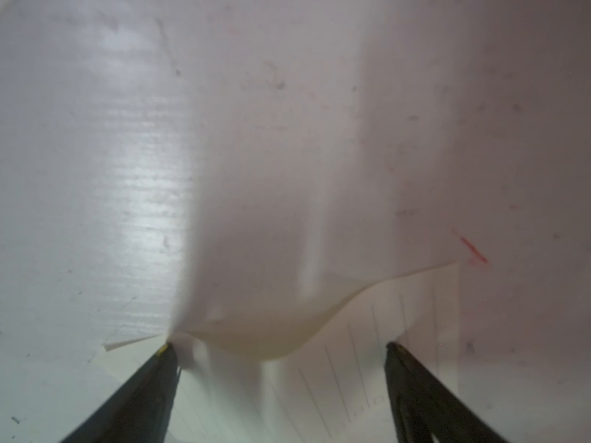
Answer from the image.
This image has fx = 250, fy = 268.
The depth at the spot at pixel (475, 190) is 3 in.
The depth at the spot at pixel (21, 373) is 4 in.
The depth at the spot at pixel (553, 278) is 3 in.
